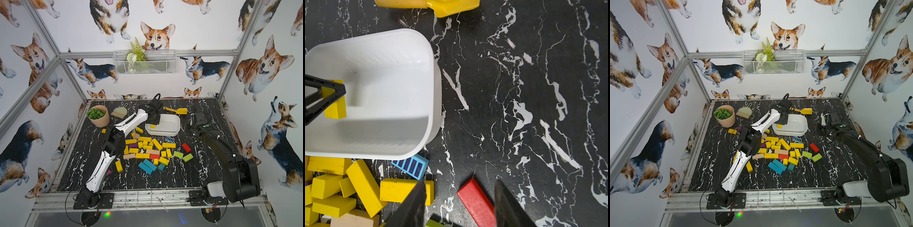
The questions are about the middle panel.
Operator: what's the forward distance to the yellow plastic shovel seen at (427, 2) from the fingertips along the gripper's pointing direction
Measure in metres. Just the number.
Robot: 0.236
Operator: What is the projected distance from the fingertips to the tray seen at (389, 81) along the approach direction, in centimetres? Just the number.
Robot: 18.6
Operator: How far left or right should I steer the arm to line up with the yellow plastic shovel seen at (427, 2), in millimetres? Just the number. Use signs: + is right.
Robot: -61
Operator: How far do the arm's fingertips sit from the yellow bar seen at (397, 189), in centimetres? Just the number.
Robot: 17.5
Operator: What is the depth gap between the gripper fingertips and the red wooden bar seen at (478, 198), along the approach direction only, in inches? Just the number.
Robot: 2.2
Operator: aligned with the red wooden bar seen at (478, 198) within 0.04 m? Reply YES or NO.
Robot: NO.
